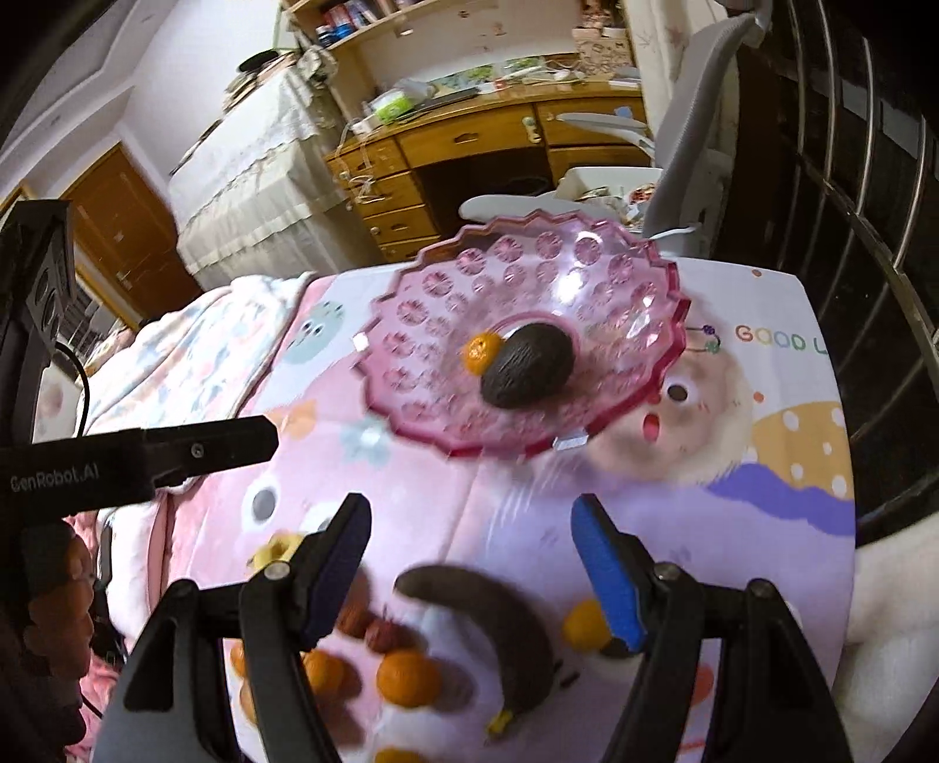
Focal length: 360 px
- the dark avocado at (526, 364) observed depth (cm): 25.0
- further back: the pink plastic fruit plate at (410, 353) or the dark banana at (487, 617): pink plastic fruit plate
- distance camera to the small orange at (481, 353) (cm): 29.0
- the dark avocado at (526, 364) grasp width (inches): 2.2
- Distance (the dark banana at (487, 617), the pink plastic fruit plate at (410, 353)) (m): 0.226
